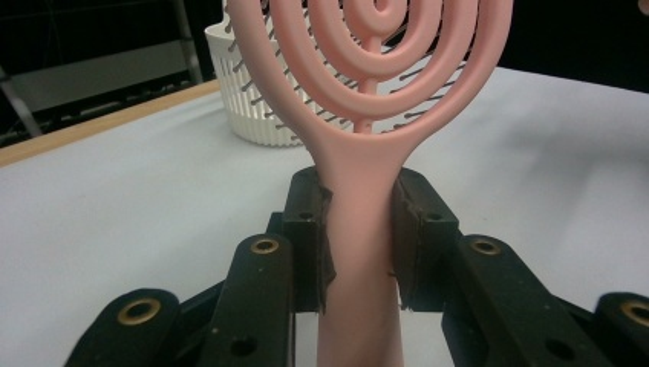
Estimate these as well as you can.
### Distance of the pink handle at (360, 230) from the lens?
Roughly 0.09 meters

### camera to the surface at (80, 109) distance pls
Roughly 1.52 meters

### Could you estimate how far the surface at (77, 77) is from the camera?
Roughly 1.44 meters

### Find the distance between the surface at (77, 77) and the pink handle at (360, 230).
Roughly 1.80 meters

